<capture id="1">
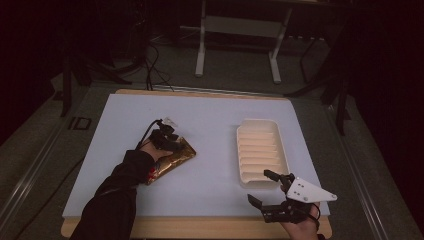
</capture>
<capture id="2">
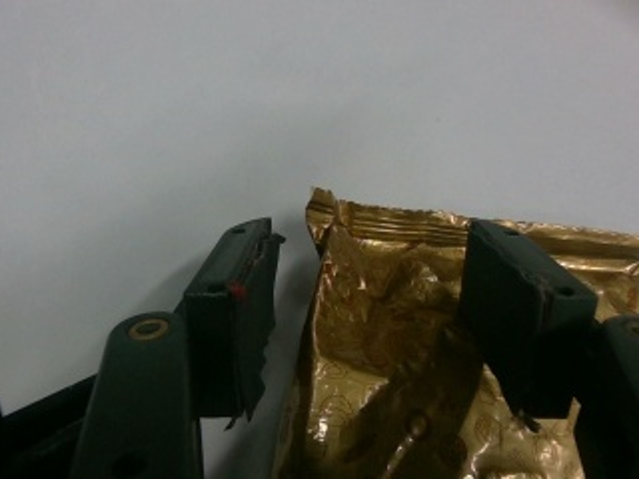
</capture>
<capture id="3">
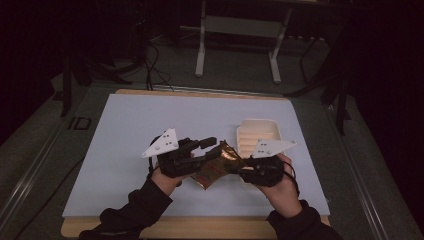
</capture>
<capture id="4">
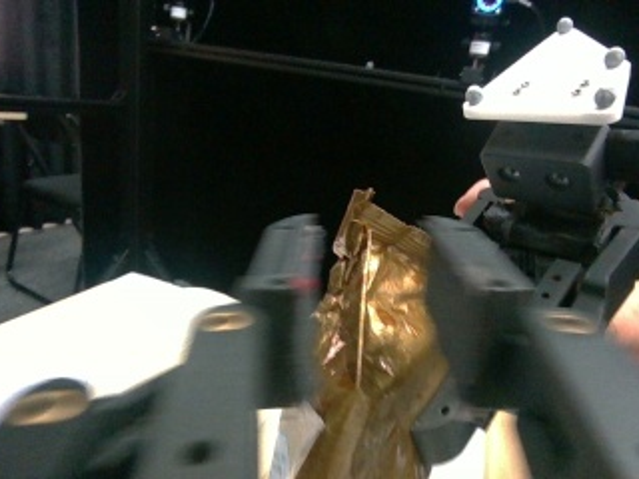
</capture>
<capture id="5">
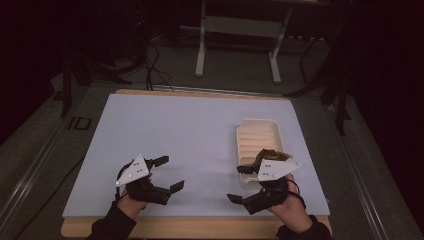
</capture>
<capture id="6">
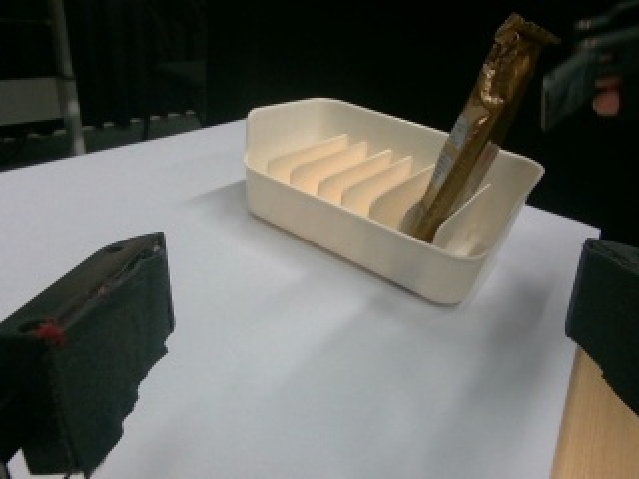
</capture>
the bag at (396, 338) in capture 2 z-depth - 8.1 cm
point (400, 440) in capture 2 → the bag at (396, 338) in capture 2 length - 1.8 cm
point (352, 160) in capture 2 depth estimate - 13.6 cm
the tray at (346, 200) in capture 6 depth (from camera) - 34.4 cm
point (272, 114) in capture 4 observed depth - 111.6 cm
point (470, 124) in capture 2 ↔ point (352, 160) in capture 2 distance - 4.5 cm
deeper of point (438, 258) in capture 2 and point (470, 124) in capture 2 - Point (470, 124) in capture 2
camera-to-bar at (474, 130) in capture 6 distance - 29.3 cm
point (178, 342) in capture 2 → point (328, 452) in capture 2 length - 2.9 cm
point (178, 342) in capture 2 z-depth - 6.4 cm
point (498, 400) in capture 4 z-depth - 7.9 cm
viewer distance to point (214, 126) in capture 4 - 119.2 cm
